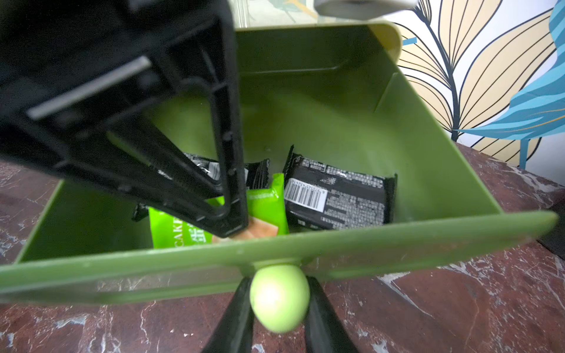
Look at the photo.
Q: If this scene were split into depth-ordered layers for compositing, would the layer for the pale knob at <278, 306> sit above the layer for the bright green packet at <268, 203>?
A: Yes
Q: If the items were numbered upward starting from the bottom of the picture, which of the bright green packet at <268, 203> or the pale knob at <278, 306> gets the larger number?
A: The bright green packet
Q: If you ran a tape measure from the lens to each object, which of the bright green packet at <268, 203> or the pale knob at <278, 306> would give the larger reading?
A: The bright green packet
